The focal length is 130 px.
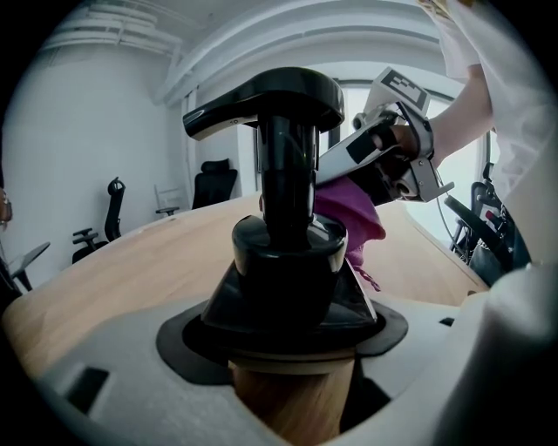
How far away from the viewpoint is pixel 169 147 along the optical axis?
1.30m

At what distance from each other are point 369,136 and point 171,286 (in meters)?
0.26

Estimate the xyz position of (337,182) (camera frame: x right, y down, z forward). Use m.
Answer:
(0.058, -0.044, 0.132)

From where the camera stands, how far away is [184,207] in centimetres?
167.7

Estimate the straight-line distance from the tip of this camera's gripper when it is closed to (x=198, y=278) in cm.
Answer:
11.4

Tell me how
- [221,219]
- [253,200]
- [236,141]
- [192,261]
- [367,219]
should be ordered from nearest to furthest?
[367,219] < [192,261] < [221,219] < [253,200] < [236,141]

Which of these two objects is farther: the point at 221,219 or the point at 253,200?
the point at 253,200

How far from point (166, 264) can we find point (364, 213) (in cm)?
27.2

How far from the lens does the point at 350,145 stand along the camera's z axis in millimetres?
103

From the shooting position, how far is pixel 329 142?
106.9 cm

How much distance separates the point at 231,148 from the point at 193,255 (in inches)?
55.95

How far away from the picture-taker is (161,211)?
855 millimetres

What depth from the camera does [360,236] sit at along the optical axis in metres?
0.15

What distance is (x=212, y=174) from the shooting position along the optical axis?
49.64 inches

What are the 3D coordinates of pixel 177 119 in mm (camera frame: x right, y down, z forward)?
(-1494, -1464, 1259)

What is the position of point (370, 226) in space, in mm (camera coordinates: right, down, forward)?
(100, 3, 138)

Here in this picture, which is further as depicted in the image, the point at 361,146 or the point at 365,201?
the point at 365,201

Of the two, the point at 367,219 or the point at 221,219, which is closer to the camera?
the point at 367,219

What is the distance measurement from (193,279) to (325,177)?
186mm

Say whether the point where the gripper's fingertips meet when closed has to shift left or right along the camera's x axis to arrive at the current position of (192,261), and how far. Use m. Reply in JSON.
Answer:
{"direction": "left", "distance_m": 0.139}

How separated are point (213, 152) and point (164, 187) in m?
0.83

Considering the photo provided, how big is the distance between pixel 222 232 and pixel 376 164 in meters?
0.28

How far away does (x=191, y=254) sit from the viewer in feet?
0.59

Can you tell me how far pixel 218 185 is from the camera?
124.5 cm

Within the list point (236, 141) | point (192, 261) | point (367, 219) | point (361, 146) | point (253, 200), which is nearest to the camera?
point (361, 146)

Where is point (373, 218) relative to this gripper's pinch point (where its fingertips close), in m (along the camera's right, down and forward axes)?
(0.094, -0.060, 0.023)
